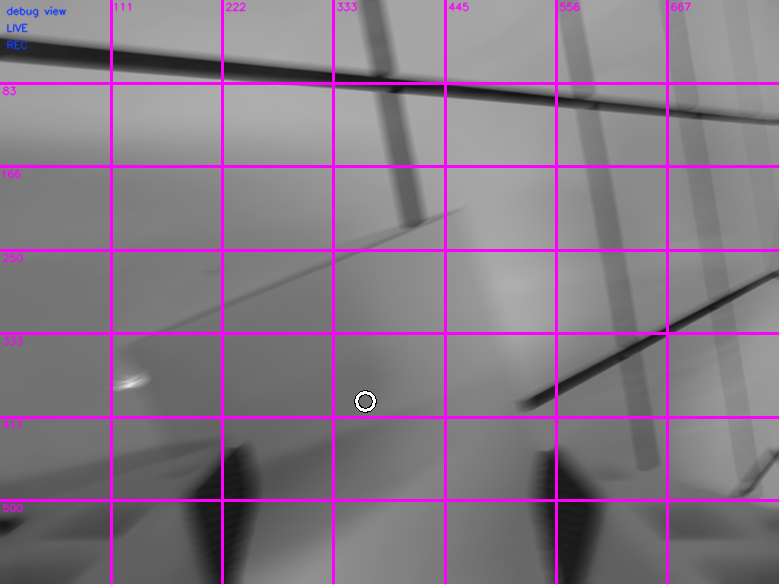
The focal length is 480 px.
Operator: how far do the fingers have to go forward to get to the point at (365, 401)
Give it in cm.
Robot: 2.5 cm
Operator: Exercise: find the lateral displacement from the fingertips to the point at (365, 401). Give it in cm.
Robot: left: 0.7 cm
